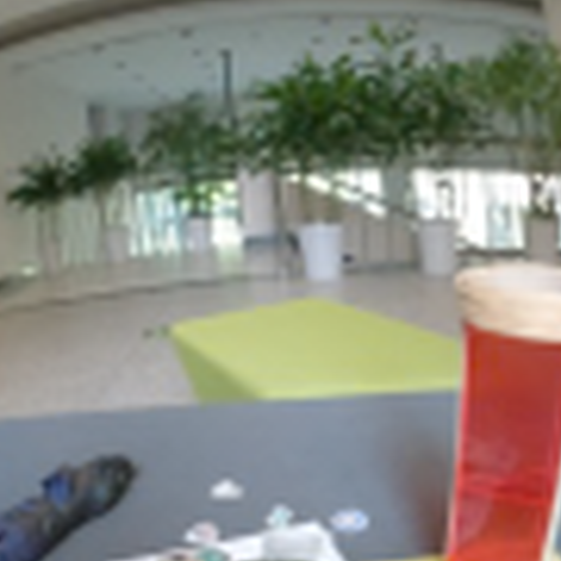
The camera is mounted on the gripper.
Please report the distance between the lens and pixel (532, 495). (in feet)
~1 ft
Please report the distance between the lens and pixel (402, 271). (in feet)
~14 ft
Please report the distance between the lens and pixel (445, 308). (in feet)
~10 ft
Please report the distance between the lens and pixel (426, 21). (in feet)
~20 ft
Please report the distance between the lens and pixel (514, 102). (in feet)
~13 ft
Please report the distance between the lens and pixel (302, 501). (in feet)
~2 ft
